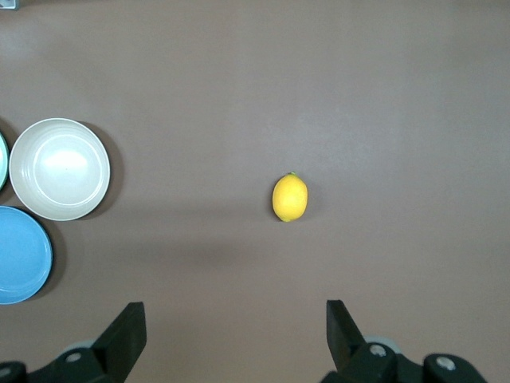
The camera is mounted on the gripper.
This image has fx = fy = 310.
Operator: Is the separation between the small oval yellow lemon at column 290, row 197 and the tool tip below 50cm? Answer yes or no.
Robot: yes
